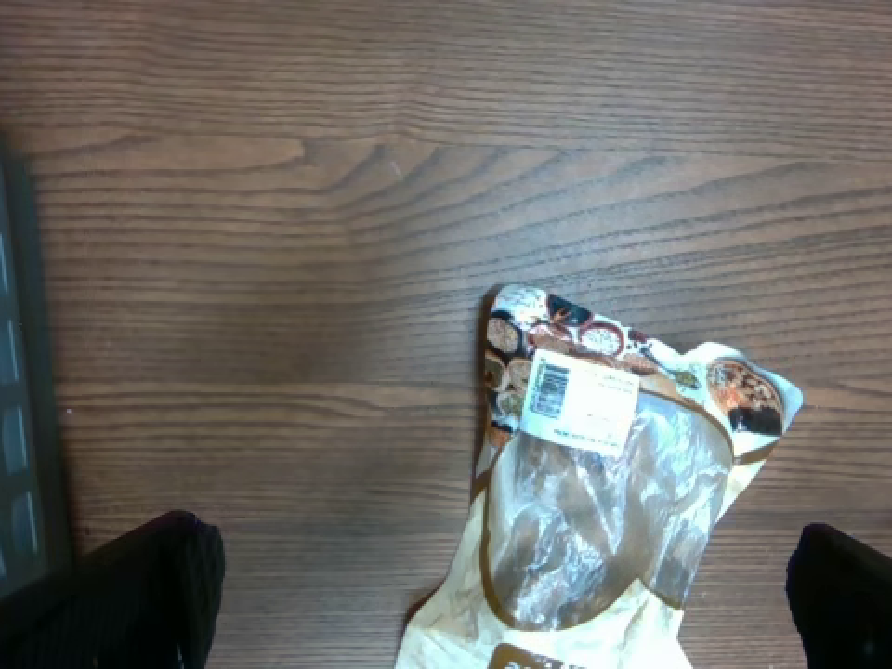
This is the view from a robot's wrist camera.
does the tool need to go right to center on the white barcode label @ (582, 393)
yes
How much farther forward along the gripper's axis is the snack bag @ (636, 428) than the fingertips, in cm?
15.5 centimeters
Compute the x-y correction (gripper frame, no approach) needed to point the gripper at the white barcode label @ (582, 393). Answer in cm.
right by 3.6 centimeters, down by 6.9 centimeters
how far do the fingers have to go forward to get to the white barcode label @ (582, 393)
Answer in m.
0.161 meters
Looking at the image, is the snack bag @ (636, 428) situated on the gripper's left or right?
right
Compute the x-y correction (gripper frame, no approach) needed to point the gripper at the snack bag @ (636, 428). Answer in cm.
right by 6.1 centimeters, down by 8.4 centimeters
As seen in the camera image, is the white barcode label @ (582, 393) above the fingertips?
yes
